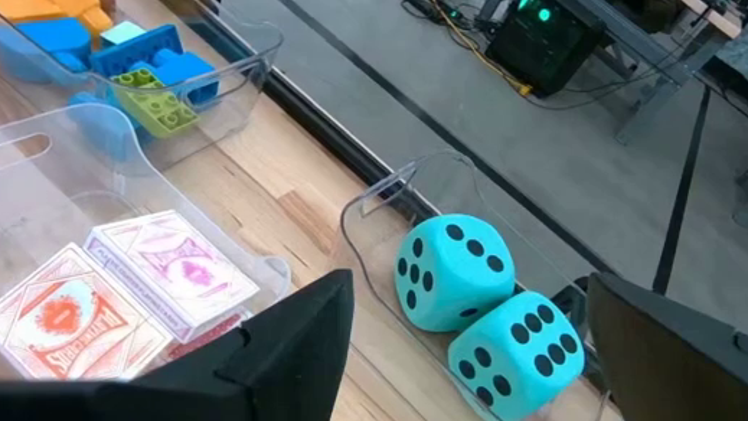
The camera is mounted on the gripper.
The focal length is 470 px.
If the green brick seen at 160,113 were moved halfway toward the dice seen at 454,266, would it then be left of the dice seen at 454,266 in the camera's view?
Yes.

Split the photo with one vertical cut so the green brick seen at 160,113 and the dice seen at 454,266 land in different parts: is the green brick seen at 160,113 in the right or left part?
Left.

